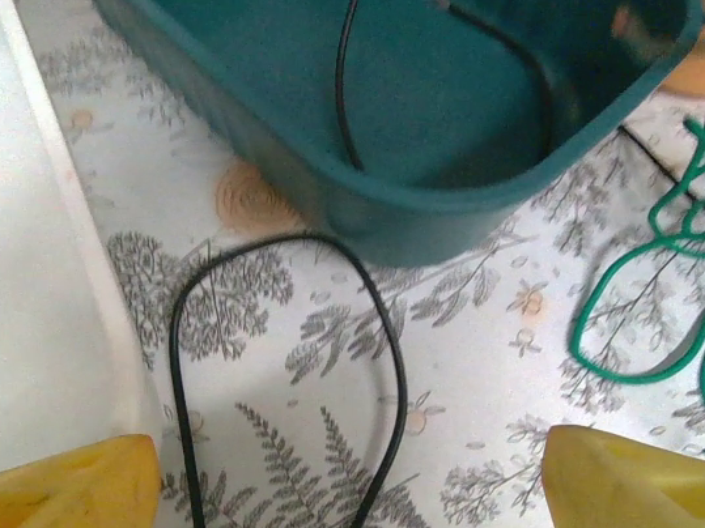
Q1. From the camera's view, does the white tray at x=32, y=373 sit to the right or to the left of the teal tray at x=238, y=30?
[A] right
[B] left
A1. [B]

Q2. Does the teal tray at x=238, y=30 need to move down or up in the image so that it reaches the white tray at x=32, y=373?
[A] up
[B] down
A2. [B]

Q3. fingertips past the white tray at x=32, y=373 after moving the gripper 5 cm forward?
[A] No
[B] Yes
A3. [A]

